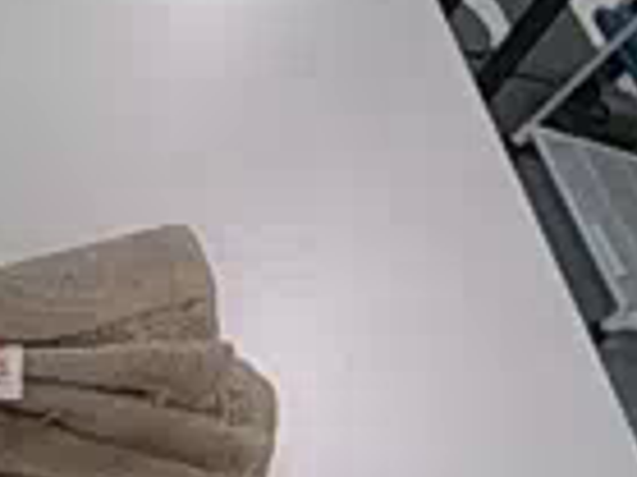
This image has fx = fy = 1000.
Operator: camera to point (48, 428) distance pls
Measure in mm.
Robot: 248mm
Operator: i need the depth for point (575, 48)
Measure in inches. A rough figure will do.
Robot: 114in
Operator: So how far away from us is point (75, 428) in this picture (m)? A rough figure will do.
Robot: 0.25m
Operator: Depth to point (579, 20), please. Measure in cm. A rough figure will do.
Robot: 298cm
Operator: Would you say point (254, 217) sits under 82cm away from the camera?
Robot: Yes
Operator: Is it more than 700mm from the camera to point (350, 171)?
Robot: No
